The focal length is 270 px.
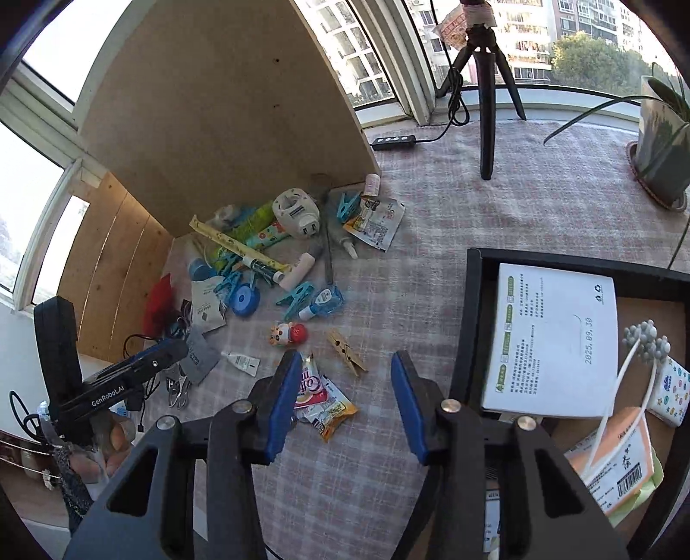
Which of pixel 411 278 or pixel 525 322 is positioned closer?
pixel 525 322

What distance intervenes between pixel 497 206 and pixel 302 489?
395 mm

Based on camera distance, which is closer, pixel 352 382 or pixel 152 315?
pixel 352 382

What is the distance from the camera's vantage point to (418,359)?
245 millimetres

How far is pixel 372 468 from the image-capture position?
22.2cm

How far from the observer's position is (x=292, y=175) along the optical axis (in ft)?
1.204

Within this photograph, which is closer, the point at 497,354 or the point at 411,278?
the point at 497,354

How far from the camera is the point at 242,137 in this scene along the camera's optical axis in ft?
1.030

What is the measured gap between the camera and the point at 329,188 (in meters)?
0.369

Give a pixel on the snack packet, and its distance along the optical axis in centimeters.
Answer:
(321, 397), 26.7 centimeters

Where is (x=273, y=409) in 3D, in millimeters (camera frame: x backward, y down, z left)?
(-77, 39, 23)

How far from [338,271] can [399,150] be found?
0.674ft

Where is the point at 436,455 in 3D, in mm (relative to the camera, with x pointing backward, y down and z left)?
(-62, 48, -26)

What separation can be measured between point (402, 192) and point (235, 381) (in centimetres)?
34.2

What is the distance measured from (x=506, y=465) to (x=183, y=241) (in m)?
0.685

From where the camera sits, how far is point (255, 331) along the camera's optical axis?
0.349m

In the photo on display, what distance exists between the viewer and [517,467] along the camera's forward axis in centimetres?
5.0

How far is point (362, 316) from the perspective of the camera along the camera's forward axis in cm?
28.8
